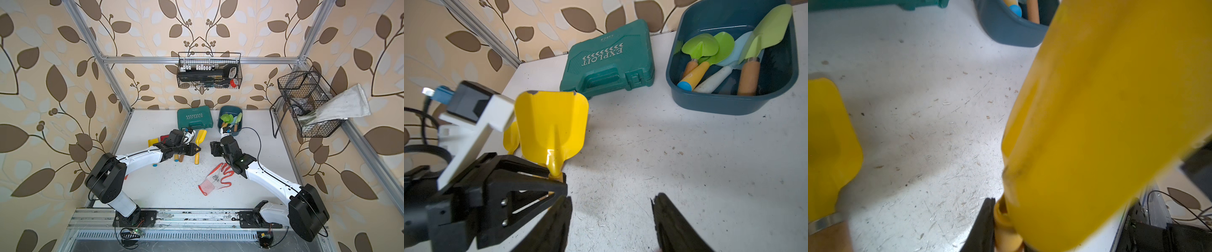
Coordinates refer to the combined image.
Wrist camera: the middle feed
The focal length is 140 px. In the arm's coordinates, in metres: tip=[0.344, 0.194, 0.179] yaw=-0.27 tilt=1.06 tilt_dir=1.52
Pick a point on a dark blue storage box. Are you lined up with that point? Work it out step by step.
Dark blue storage box: at (710, 104)
Going straight down, the gripper lands at: (647, 212)
Offset right in the image ≈ 0.124 m
Offset up in the image ≈ 0.141 m
Image right, in the arm's axes = (cos(yaw), sin(yaw)) = (cos(-0.27), sin(-0.27)) = (0.964, -0.267)
Image up, in the arm's axes = (-sin(yaw), cos(yaw)) = (0.267, 0.964)
Move = offset right × image right + offset up × image up = 0.124 × (0.964, -0.267) + 0.141 × (0.267, 0.964) = (0.157, 0.103) m
Goal = tip + move = (0.344, 0.194) + (0.157, 0.103) = (0.501, 0.297) m
Distance to move = √(0.157² + 0.103²) = 0.188 m
Lined up (within 0.02 m)? 0.188 ≥ 0.02, so no
